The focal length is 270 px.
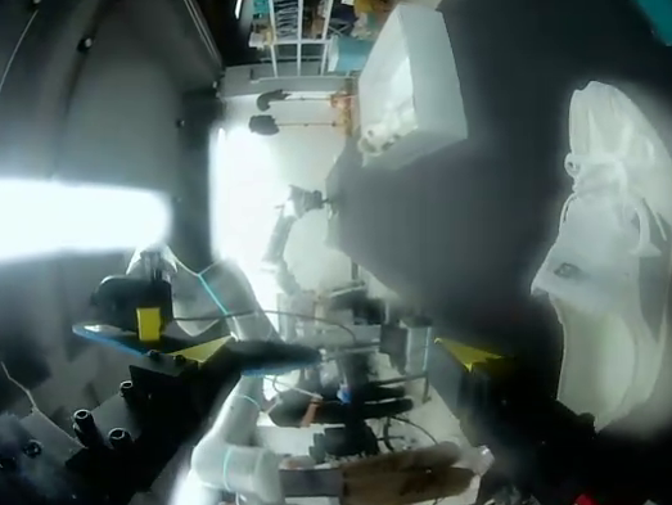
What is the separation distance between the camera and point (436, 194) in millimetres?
534

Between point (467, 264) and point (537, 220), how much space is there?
0.609 feet

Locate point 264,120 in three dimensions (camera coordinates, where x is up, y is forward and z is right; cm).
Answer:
(232.4, 426.9, -127.5)

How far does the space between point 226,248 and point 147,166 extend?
209.3 centimetres

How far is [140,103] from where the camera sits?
256.1cm

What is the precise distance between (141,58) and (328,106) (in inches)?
131.00

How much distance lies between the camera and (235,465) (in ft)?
1.307

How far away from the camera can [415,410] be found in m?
2.412

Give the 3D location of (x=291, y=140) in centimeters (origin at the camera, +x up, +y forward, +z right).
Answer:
(199.2, 452.3, -80.9)

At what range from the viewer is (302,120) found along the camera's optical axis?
4.454 metres

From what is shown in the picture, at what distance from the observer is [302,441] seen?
385.0cm

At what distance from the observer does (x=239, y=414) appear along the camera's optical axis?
0.569 metres

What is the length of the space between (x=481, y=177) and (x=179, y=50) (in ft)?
15.439

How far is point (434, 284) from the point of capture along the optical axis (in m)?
0.571

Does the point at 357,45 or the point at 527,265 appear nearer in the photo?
the point at 527,265

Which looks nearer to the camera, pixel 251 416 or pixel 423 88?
pixel 423 88

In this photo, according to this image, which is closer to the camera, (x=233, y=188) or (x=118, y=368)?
(x=118, y=368)
